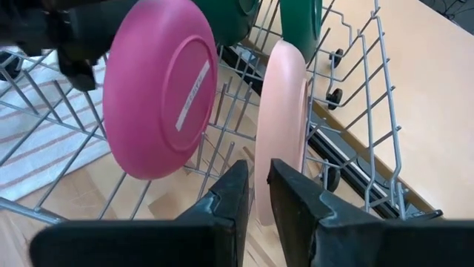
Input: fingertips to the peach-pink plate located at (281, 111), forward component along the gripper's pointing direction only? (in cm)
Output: 6.3
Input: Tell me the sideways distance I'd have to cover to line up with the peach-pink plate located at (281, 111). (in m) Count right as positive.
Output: 0.020
